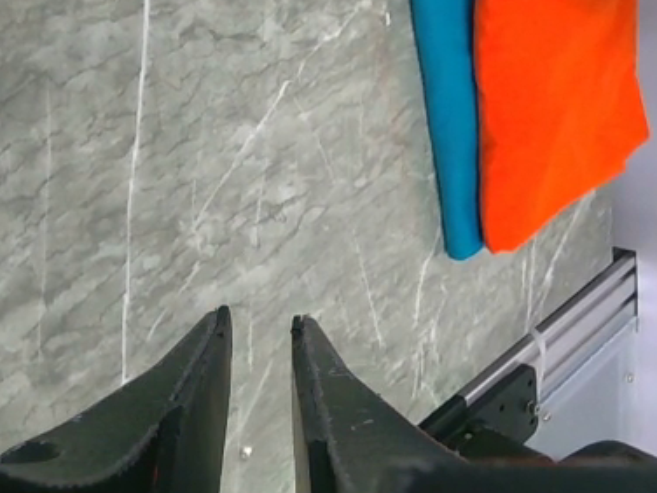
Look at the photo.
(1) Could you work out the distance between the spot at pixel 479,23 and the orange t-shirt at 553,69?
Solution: ~0.057m
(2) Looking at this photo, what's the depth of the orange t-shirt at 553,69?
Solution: ~0.420m
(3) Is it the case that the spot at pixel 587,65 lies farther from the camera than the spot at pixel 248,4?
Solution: Yes
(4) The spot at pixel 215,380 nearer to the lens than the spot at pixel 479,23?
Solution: Yes
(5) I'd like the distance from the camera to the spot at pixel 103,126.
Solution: ~0.297m
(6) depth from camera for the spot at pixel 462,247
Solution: ~0.466m
